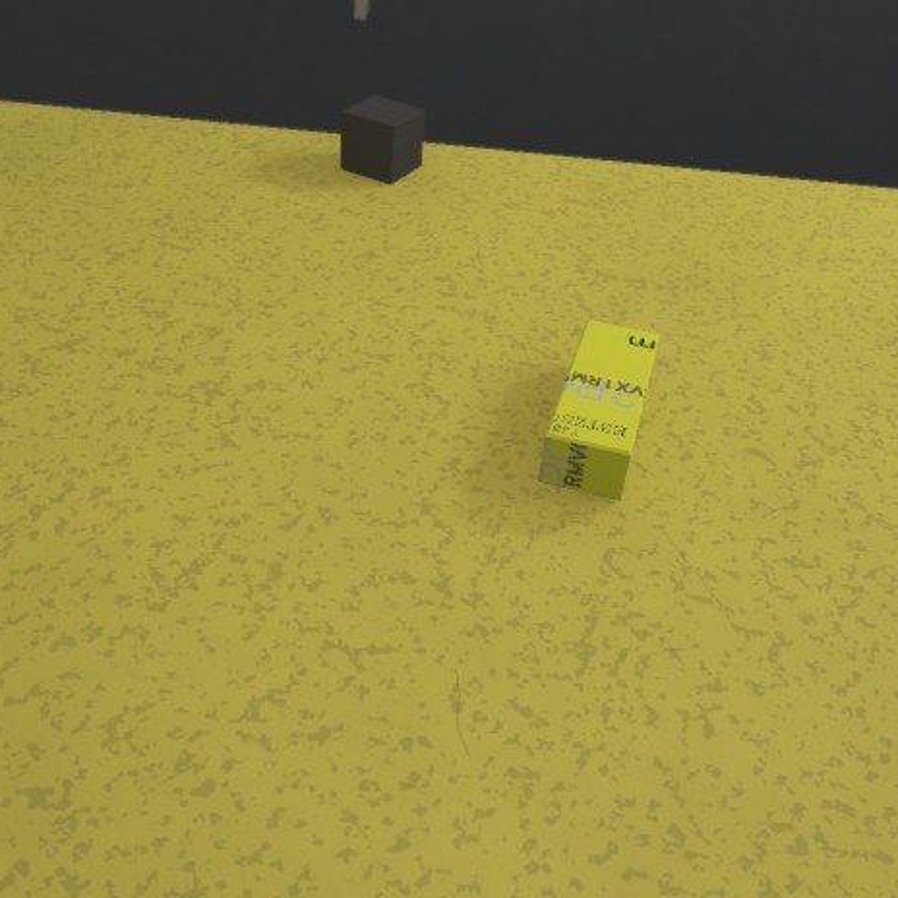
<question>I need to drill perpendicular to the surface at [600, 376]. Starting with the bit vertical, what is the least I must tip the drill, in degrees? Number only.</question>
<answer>0</answer>
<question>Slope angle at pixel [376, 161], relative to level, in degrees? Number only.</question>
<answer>90</answer>
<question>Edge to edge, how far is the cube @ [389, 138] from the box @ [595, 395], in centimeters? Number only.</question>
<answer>14</answer>
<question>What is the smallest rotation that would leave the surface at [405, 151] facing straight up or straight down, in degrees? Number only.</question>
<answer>90</answer>
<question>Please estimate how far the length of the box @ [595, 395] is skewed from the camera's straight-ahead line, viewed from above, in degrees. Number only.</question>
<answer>12</answer>
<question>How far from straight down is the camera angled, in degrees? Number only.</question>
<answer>53</answer>
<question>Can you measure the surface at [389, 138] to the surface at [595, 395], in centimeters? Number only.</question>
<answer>18</answer>
